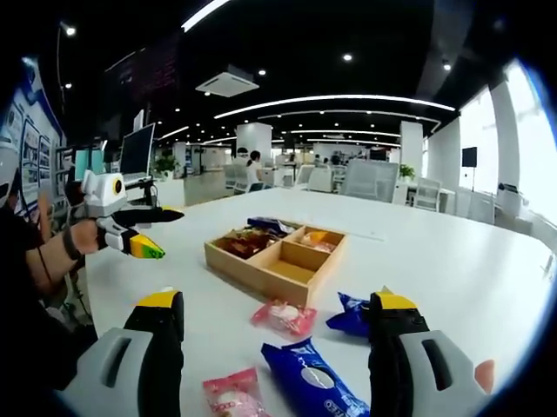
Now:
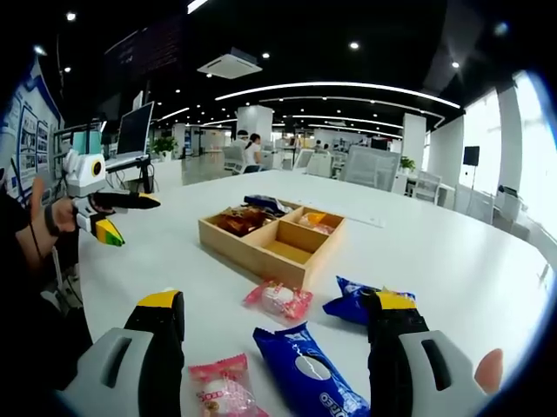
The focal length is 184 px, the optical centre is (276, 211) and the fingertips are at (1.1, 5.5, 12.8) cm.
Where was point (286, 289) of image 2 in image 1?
[291, 307]
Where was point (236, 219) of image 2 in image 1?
[240, 242]
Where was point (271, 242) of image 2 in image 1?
[275, 263]
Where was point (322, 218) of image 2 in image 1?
[323, 236]
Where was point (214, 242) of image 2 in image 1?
[220, 265]
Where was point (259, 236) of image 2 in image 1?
[264, 258]
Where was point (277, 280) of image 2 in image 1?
[282, 298]
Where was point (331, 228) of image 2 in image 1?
[332, 245]
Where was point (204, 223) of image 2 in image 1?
[210, 246]
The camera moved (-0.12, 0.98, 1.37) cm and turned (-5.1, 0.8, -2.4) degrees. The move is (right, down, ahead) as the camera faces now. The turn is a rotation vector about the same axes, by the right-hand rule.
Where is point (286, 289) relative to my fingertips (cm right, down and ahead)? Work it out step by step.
In image 1: (291, 307)
Lens distortion: small
Corrected for the turn = (291, 307) rotated by (5.1, -0.8, 2.4) degrees = (284, 287)
Shift in x = 284 - 286 = -2 px, too small to triangulate
Estimated depth: about 20.0 cm
Right of the camera: about 1.1 cm
Down from the camera: about 9.1 cm
Offset = (right, down, depth) - fingertips = (1.1, 9.1, 20.0) - (1.1, 5.5, 12.8) = (0.0, 3.6, 7.2) cm
If I closed now, would that point be between the fingertips? no
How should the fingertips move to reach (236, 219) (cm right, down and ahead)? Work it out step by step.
In image 1: (240, 242)
Lens distortion: small
Corrected for the turn = (240, 242) rotated by (5.1, -0.8, 2.4) degrees = (237, 224)
Shift in y = 224 - 219 = 5 px, too small to triangulate
Estimated depth: about 29.4 cm
Right of the camera: about -6.6 cm
Down from the camera: about 1.2 cm
Offset = (right, down, depth) - fingertips = (-6.6, 1.2, 29.4) - (1.1, 5.5, 12.8) = (-7.7, -4.3, 16.6) cm
If I closed now, would that point be between the fingertips? no
